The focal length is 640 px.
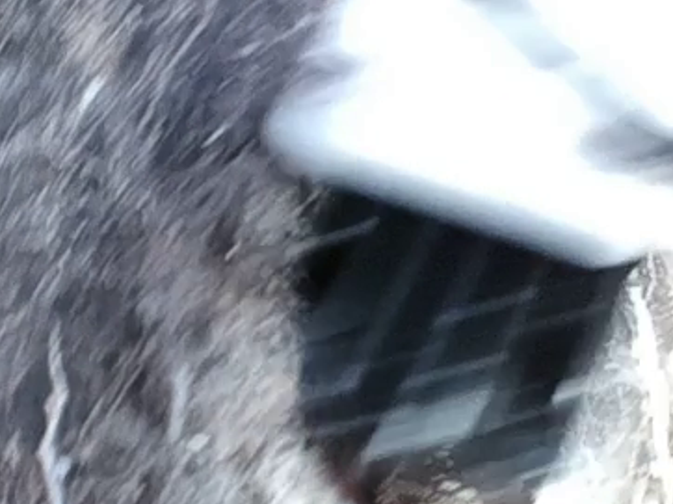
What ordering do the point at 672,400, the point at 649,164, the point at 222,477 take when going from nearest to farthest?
the point at 649,164
the point at 222,477
the point at 672,400

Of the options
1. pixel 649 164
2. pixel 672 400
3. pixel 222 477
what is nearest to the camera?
pixel 649 164

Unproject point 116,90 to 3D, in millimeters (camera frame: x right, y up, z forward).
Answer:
(-65, 48, 177)

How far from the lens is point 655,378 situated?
0.573ft

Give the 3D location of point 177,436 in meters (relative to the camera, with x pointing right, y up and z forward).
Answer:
(-0.039, -0.046, 0.152)

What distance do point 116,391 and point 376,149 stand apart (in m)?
0.12

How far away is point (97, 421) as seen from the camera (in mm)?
150

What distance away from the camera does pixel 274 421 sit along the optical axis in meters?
0.16

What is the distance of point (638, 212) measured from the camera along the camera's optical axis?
0.05 meters

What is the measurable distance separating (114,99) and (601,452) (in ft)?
0.57

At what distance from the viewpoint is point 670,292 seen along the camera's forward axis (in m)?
0.18

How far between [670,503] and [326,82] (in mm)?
171

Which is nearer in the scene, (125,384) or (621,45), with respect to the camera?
(621,45)

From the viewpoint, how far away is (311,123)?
6.0 cm

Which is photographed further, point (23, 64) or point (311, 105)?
point (23, 64)

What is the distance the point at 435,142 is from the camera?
55 millimetres

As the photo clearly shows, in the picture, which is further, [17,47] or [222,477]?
[17,47]

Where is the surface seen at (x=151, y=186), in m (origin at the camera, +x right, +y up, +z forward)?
(-0.051, 0.018, 0.170)

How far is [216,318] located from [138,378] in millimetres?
25

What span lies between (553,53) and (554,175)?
0.01 meters

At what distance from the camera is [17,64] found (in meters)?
0.18

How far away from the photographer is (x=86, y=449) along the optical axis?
0.484 ft
